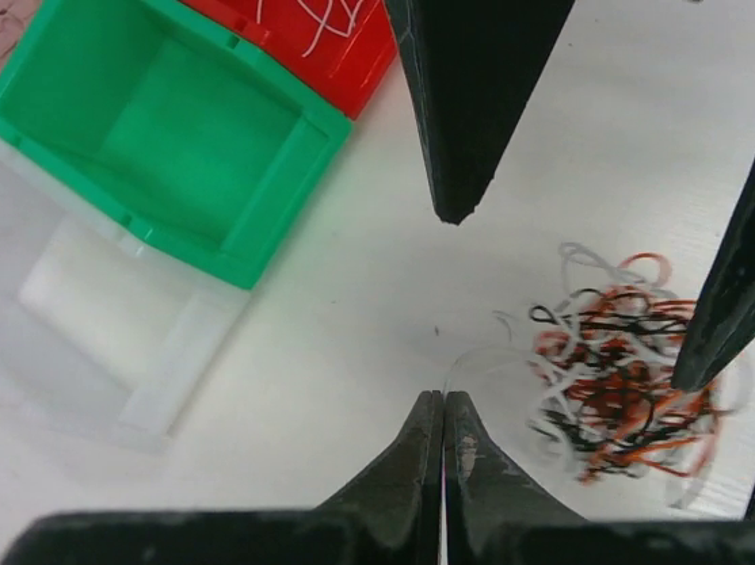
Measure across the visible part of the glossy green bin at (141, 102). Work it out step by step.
Physical size ≈ 18.6 cm
Opposite edges: (24, 35), (301, 206)
Size in the image = √((301 - 24)² + (206 - 35)²) = 326 px
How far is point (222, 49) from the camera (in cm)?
31.2
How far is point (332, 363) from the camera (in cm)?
37.3
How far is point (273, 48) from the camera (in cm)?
30.8
